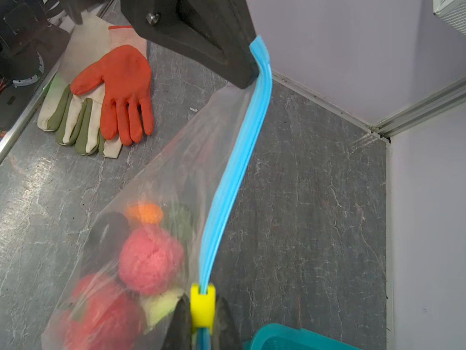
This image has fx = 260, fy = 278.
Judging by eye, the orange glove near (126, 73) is 0.45 metres from the camera.
